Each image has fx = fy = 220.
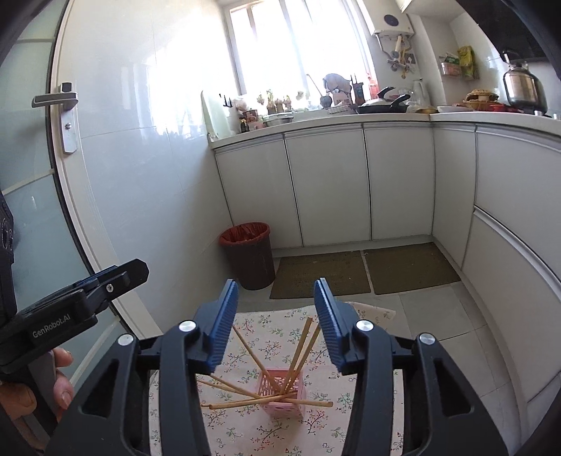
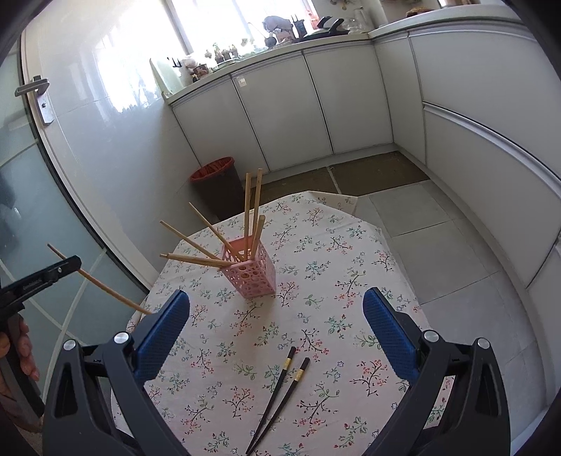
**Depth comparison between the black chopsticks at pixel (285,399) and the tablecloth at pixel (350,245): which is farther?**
the tablecloth

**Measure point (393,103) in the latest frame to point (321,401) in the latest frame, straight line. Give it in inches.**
about 50.4 in

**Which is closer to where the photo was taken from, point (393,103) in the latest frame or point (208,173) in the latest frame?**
point (393,103) in the latest frame

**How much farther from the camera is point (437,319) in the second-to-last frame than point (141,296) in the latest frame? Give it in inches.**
4.5 in

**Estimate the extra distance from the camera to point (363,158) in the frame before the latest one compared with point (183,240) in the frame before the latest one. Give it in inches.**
about 5.5 in

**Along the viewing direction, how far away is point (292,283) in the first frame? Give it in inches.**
about 43.9 in

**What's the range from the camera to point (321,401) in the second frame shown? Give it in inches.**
about 9.0 in

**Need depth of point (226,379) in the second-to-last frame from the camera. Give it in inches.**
about 16.0 in

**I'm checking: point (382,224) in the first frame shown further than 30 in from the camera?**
yes

